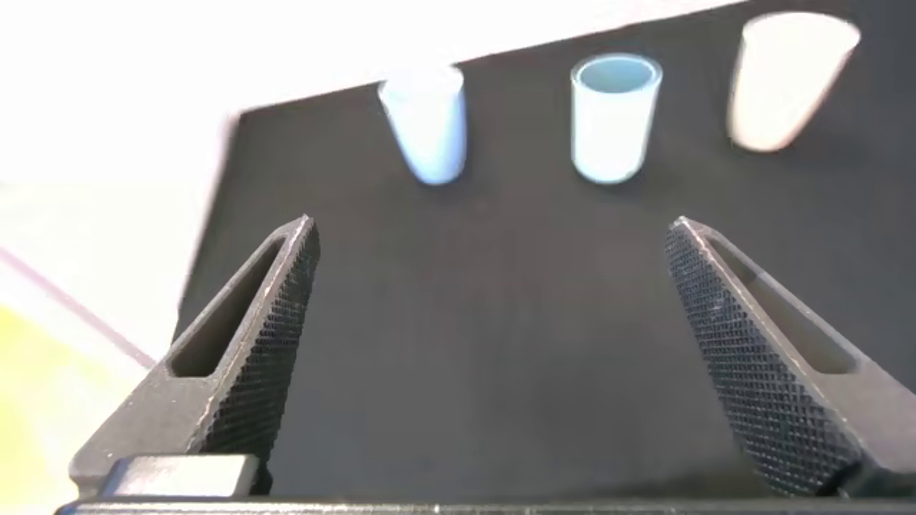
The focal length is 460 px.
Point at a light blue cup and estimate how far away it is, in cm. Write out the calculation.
Location: (427, 122)
Endpoints: (419, 68), (427, 184)
Apparent size = √((427 - 419)² + (184 - 68)²) = 116 px
Actual size ≈ 11.8 cm
Distance = focal length · actual size / apparent size = 460 · 11.8 / 116 = 46.8 cm
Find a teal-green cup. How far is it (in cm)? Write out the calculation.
Location: (616, 118)
Endpoints: (616, 53), (616, 182)
Apparent size = 182 - 53 = 129 px
Actual size ≈ 11.6 cm
Distance = focal length · actual size / apparent size = 460 · 11.6 / 129 = 41.4 cm
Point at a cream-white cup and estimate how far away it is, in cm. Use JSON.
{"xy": [786, 79], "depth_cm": 38.3}
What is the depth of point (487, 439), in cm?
30.6
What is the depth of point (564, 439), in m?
0.30
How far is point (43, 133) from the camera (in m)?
0.37
